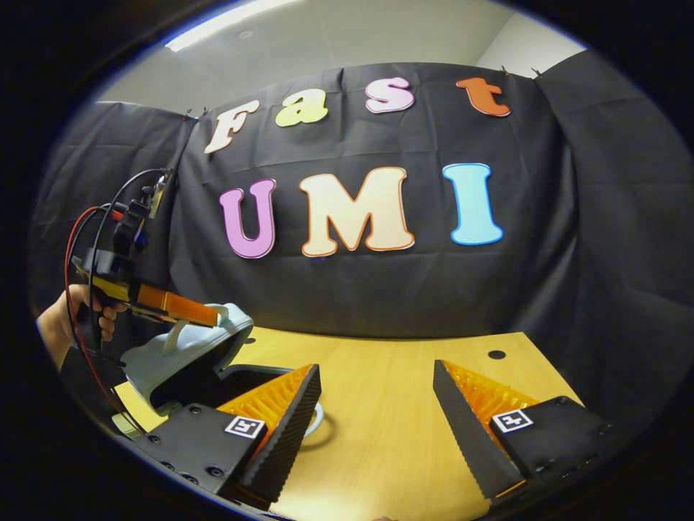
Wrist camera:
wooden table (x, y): x=388, y=404
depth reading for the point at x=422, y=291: 746 mm
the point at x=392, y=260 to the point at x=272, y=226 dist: 456 mm
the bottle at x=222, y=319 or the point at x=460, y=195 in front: no bottle visible
